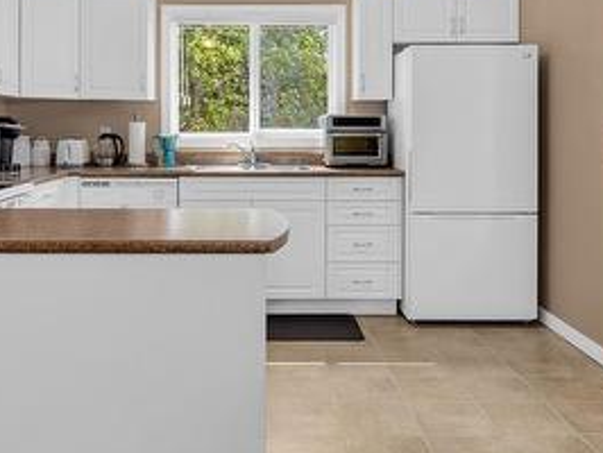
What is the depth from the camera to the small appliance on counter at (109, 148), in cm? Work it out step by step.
Edges: (109, 130), (109, 167)
Actual span across the line of sight ~ 25.2 cm
Span in the image = 167 - 130 = 37 px
Focal length ~ 740 px
Depth = focal length * actual span / span in the image = 740 * 25.2 / 37 = 504.0 cm
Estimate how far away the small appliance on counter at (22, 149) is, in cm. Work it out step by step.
Edges: (21, 135), (21, 168)
Actual span across the line of sight ~ 21.9 cm
Span in the image = 168 - 135 = 33 px
Depth = focal length * actual span / span in the image = 740 * 21.9 / 33 = 491.1 cm
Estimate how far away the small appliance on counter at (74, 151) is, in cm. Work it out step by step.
Edges: (55, 152), (89, 152)
Actual span across the line of sight ~ 22.9 cm
Span in the image = 89 - 55 = 34 px
Depth = focal length * actual span / span in the image = 740 * 22.9 / 34 = 498.4 cm
